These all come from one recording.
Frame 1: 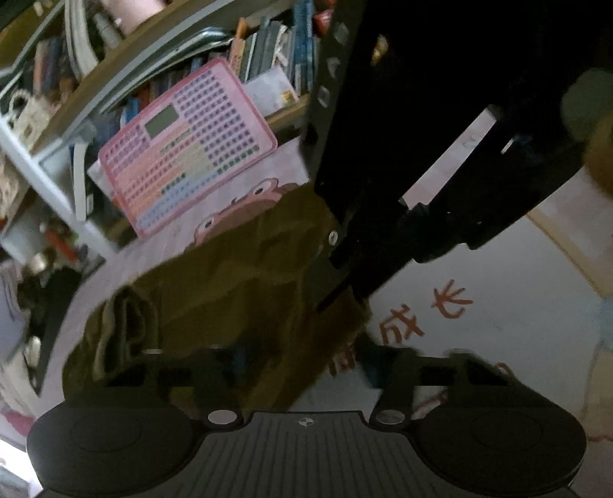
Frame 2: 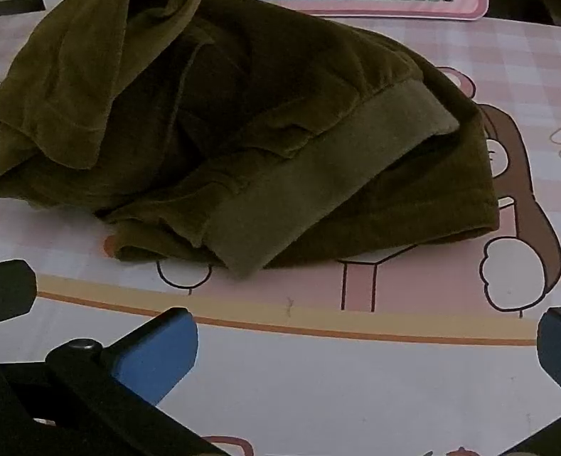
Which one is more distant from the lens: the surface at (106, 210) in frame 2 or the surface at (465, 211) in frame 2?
the surface at (106, 210) in frame 2
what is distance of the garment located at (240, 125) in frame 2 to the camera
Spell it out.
twenty-five centimetres
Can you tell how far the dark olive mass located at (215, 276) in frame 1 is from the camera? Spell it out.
twenty-seven centimetres
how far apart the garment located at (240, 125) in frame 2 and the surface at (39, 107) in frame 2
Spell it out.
ten centimetres
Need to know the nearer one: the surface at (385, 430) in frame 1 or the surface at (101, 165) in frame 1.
the surface at (385, 430) in frame 1
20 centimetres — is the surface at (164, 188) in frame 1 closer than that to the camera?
no
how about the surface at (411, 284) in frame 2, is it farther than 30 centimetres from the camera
no
